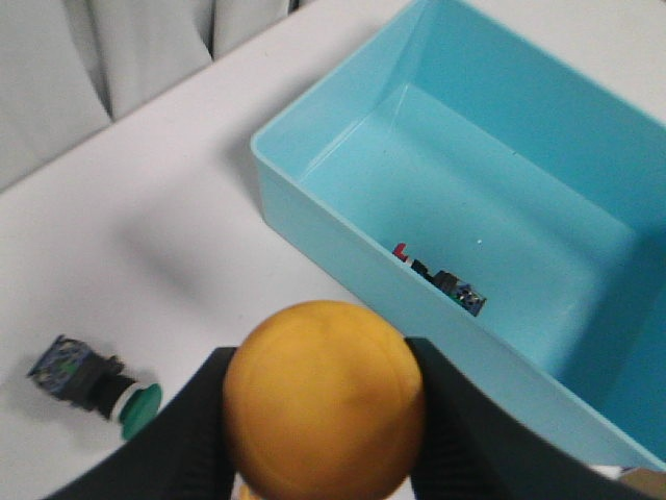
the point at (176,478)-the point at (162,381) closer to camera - the point at (176,478)
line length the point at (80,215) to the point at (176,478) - 15.5 inches
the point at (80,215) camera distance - 16.2 inches
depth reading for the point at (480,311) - 16.4 inches
